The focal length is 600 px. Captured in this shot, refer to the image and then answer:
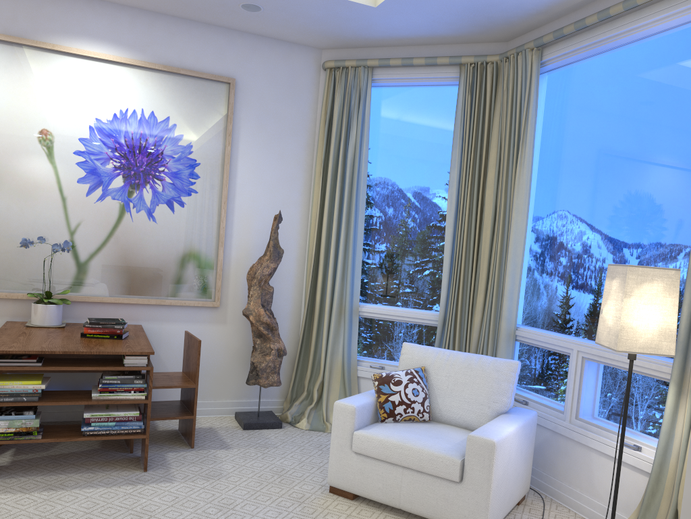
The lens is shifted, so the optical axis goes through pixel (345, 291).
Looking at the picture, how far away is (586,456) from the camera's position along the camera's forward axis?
287 cm

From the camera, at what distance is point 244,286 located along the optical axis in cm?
398

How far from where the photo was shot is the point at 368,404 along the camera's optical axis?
9.48ft

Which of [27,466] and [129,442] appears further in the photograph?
[129,442]

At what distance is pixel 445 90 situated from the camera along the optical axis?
3.82 meters

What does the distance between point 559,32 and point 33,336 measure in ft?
10.2

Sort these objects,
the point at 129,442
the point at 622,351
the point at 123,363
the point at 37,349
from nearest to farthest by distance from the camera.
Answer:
the point at 622,351 < the point at 37,349 < the point at 123,363 < the point at 129,442

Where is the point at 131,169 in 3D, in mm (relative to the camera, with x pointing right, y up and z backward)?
(-1298, 739, -3633)

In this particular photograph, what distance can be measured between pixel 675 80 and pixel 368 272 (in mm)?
2088

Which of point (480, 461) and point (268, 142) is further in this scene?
point (268, 142)

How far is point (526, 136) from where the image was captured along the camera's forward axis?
3337 millimetres

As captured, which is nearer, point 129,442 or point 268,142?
point 129,442

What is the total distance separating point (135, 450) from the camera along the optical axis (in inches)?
127

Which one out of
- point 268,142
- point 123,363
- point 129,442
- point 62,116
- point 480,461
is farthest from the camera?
point 268,142

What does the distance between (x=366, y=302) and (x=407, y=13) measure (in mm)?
1787

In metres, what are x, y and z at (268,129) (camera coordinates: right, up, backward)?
(-0.50, 1.07, -3.94)

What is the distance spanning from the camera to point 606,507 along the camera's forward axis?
9.01 feet

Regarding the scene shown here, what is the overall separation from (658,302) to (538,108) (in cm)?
169

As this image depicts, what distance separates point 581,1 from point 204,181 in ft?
7.72

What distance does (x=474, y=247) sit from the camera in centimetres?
368

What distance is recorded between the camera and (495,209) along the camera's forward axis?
356cm

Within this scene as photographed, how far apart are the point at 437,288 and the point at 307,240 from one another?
0.95m

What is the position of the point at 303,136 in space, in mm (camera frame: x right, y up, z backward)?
(-280, 1044, -4038)
